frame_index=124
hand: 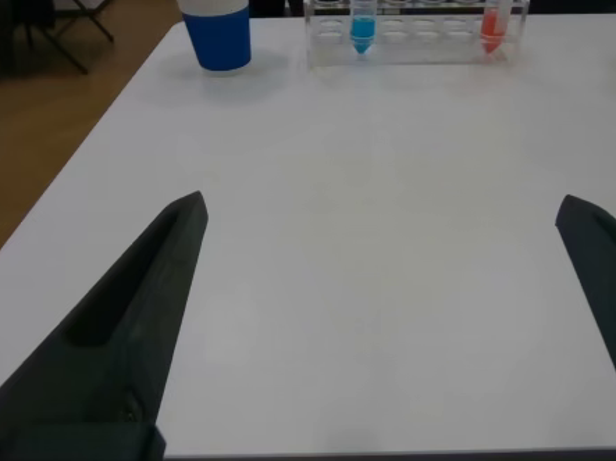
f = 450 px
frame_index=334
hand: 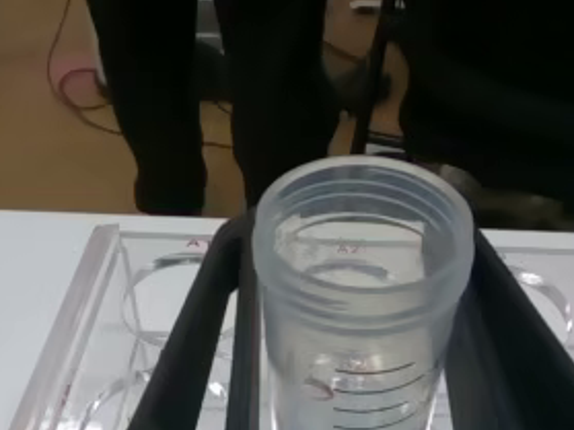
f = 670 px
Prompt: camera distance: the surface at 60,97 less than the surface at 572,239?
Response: no

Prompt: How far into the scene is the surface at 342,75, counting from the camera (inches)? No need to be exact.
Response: The surface at 342,75 sits about 78 inches away.

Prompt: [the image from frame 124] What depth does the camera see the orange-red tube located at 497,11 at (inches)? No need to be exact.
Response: Roughly 18 inches.

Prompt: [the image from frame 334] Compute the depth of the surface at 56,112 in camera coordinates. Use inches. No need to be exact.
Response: Around 70 inches.

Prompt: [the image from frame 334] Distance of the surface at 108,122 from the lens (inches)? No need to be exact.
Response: It's roughly 69 inches from the lens.

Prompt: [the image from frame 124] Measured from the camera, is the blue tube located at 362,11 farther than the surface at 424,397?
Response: yes

